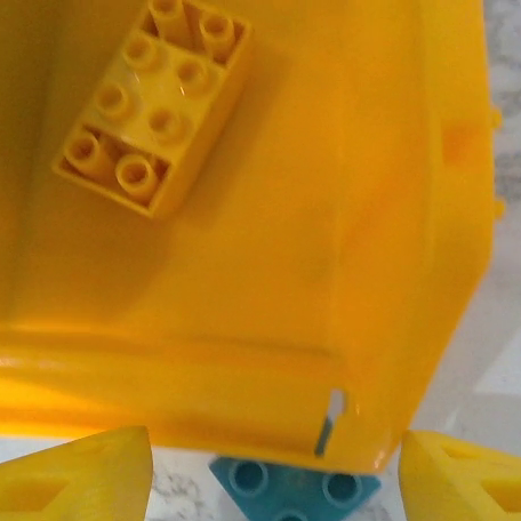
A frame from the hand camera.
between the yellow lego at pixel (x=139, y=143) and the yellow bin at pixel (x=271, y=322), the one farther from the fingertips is the yellow lego.
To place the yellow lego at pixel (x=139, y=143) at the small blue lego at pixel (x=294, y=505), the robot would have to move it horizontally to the right in the image.
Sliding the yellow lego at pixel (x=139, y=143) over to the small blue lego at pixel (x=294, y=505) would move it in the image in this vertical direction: down.
